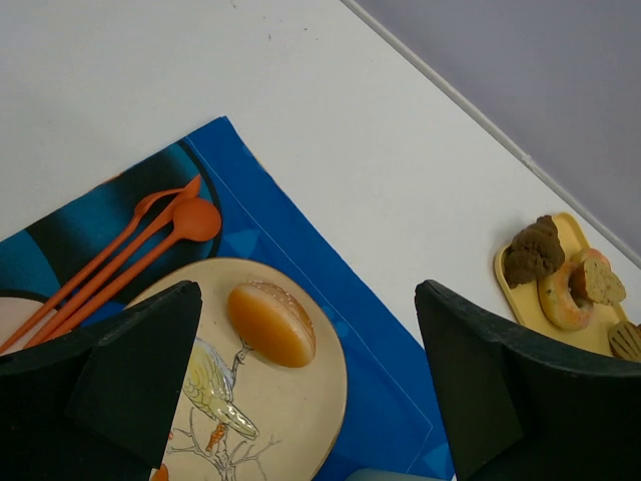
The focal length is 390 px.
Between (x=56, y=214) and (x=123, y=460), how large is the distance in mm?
261

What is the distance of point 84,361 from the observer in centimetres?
7.7

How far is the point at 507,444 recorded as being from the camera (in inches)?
3.19

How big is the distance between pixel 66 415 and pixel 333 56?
491 mm

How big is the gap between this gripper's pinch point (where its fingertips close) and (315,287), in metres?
0.23

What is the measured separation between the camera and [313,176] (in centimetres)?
41.4

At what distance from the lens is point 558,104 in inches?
21.58

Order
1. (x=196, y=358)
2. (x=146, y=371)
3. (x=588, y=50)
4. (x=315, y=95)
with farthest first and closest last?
(x=588, y=50) > (x=315, y=95) > (x=196, y=358) > (x=146, y=371)

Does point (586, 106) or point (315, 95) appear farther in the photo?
point (586, 106)

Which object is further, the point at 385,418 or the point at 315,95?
the point at 315,95

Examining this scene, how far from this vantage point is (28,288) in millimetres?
271

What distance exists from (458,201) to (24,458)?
19.87 inches

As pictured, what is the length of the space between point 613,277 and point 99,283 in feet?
1.99

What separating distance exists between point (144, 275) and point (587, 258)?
20.65 inches

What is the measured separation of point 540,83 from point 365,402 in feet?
1.59

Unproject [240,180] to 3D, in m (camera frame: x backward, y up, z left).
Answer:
(-0.370, 0.062, 0.078)

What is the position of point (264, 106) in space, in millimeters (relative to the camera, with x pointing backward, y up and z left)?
(-411, 146, 61)

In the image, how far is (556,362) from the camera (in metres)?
0.07

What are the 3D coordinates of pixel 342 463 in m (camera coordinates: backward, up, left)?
(-0.340, -0.190, -0.016)

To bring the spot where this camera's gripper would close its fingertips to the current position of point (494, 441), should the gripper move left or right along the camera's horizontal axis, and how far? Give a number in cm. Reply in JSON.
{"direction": "right", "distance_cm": 4.4}

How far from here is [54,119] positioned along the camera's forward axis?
12.35 inches

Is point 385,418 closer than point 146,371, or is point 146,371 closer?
point 146,371

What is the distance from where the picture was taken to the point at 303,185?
404 mm

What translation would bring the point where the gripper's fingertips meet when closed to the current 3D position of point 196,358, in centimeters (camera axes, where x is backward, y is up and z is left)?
(-15.6, -7.1, 9.3)

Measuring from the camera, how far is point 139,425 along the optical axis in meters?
0.10

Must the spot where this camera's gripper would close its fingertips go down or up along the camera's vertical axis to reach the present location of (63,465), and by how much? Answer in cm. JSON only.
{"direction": "down", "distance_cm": 2.5}

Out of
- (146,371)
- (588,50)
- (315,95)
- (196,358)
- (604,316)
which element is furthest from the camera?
(604,316)
